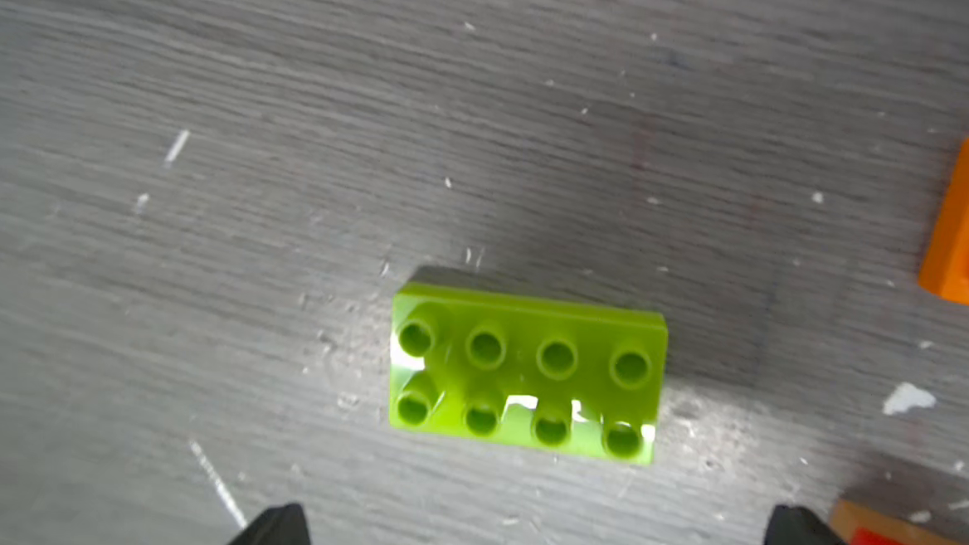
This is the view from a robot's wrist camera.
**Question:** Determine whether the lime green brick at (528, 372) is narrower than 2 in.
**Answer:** Yes

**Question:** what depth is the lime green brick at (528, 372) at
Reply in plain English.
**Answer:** Looks like 5 in.

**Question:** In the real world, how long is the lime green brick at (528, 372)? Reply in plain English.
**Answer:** My estimate is 2 in.

